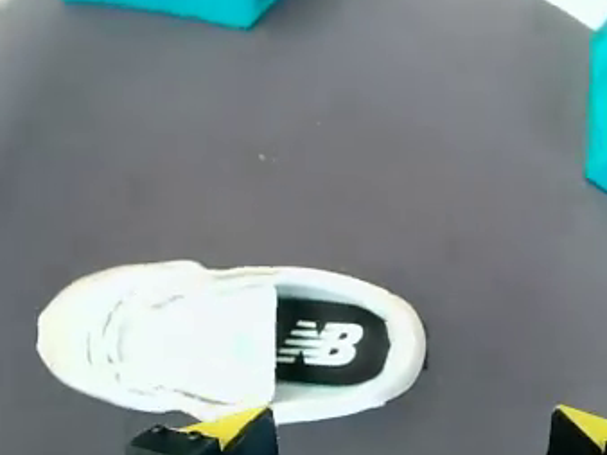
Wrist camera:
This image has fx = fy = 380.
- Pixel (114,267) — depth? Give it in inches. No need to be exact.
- That's 12 in.
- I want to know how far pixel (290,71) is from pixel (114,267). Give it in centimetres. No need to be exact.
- About 24 cm.
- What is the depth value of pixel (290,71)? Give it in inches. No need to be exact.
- Estimated at 14 in.
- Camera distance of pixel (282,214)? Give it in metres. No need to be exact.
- Its depth is about 0.32 m.
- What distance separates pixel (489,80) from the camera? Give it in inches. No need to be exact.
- Roughly 15 in.
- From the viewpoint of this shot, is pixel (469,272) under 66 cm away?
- Yep.
